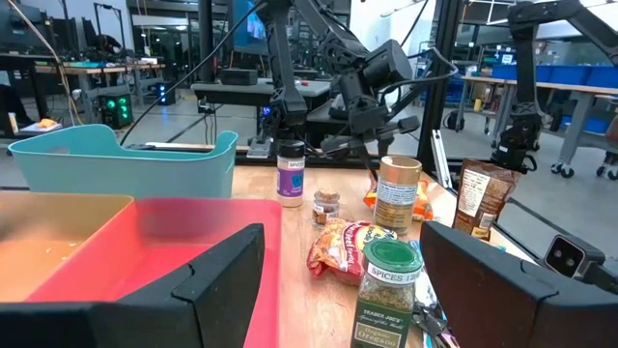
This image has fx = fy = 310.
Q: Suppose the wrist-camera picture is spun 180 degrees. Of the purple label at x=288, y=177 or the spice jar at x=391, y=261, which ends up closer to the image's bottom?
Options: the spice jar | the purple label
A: the purple label
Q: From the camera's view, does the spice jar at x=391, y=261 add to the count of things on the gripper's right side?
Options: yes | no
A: yes
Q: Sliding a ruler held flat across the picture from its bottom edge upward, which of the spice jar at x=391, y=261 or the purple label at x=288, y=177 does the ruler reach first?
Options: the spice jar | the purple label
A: the spice jar
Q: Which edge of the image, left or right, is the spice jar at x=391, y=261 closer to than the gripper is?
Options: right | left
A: right
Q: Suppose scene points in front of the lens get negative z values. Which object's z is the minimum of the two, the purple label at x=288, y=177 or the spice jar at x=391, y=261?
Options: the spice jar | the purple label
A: the purple label
